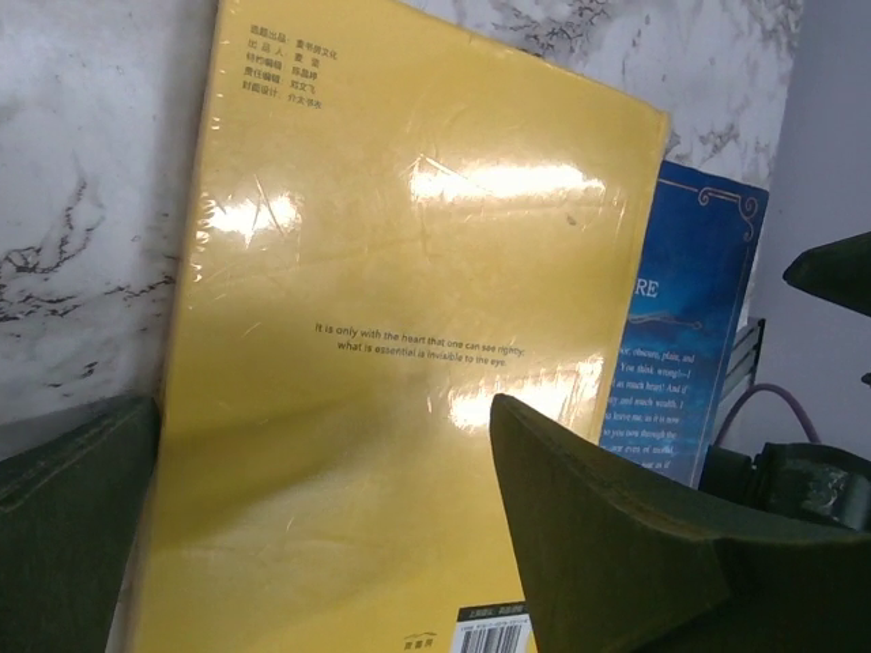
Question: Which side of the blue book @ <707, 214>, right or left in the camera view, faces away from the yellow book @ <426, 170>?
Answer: Right.

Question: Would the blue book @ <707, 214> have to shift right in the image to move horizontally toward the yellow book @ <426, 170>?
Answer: No.

